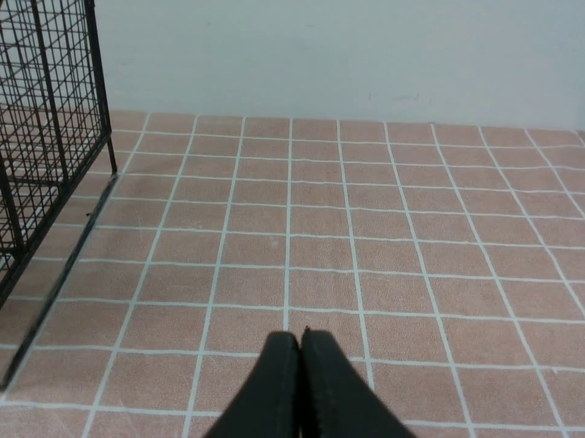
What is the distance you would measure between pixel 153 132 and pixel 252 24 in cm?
15.0

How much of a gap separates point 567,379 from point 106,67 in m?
0.510

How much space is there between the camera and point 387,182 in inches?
20.25

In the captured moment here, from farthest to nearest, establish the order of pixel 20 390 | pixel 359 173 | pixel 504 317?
pixel 359 173, pixel 504 317, pixel 20 390

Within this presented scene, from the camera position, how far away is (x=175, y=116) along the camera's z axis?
0.608 metres

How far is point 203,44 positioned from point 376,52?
17.9 centimetres

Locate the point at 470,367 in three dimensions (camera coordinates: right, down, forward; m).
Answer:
(0.108, 0.090, 0.336)

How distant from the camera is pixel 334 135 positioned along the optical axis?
59.0cm

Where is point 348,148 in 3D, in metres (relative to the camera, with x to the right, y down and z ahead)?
(0.057, -0.072, 0.567)

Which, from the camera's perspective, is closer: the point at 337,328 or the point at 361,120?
the point at 337,328

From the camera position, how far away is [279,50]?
22.65 inches

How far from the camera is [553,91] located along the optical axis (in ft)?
1.989

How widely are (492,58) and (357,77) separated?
0.139 meters

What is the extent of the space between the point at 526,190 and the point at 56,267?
0.407m

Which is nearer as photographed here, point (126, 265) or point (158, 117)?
point (126, 265)

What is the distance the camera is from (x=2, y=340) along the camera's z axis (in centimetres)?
33.5

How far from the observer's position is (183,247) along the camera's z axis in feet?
1.379

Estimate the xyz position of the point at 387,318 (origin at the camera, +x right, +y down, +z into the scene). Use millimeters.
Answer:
(63, 66, 367)

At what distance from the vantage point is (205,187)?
1.619 ft

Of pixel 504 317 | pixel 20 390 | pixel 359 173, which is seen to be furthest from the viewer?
pixel 359 173

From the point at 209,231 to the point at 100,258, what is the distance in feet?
0.277

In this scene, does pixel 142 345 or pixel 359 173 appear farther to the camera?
pixel 359 173

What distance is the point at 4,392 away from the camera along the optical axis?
0.998 feet
